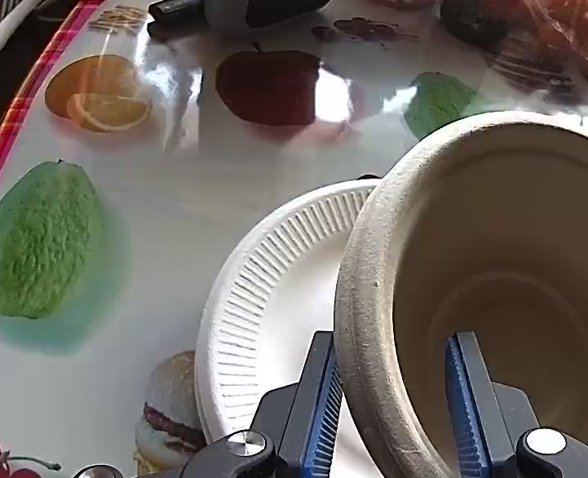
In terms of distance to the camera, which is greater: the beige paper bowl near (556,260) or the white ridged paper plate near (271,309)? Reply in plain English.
Farther: the white ridged paper plate
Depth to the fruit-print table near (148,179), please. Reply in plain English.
Maybe 25.9 centimetres.
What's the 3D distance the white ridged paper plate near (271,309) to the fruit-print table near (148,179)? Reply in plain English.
It comes to 10.7 centimetres.
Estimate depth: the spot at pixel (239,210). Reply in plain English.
Close to 25.6 centimetres.
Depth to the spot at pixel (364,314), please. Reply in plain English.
Looks like 10.0 centimetres.
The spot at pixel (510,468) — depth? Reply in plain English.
Close to 7.0 centimetres.
